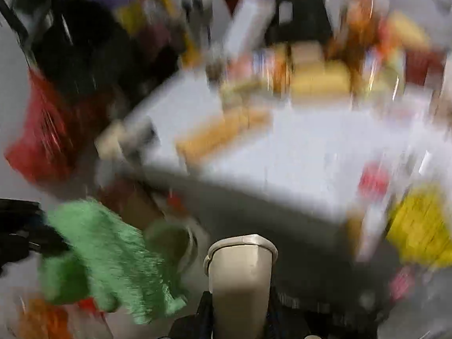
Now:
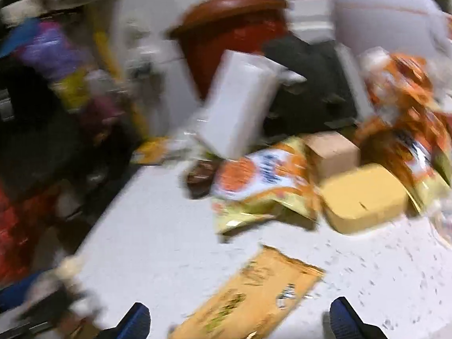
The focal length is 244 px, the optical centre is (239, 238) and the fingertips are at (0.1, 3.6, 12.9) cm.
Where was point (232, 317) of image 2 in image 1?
[209, 133]
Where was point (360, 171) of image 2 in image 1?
[323, 66]
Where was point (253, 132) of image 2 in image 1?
[256, 40]
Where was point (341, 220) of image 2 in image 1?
[299, 93]
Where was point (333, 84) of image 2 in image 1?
[315, 10]
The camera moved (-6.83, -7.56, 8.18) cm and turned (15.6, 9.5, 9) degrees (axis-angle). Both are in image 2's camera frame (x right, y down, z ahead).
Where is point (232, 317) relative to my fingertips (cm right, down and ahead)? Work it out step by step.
Same point in image 1: (209, 133)
Lens distortion: too large to triangulate
Depth by eye ~ 13.1 cm
Right of the camera ~ -0.4 cm
Down from the camera ~ 4.4 cm
From the fingertips = (right, down, depth) - fingertips = (-0.4, 4.4, 13.1) - (0.1, 3.6, 12.9) = (-0.5, 0.8, 0.2) cm
Would closing now pinch that exact spot? yes
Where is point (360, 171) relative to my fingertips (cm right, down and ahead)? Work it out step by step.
Same point in image 1: (323, 66)
Lens distortion: large, but it has little effect on this depth
Corrected for the turn = (323, 66) rotated by (-15.6, -9.5, -9) degrees = (253, 149)
Parallax in x = 253 - 360 = -107 px
Pixels from centre = 253 - 239 = 14 px
Depth = (focal length * move right - pixels from centre * move ahead) / parallax = (244 * (-6.83) - 14 * 8.18) / (-107) = (-1666.52 - 114.52) / (-107) = -1781.04 / (-107) = 16.6 cm
Right of the camera ~ 9.2 cm
Down from the camera ~ -5.1 cm
From the fingertips = (right, down, depth) - fingertips = (9.2, -5.1, 16.6) - (0.1, 3.6, 12.9) = (9.1, -8.7, 3.7) cm
Would closing now pinch that exact spot? no
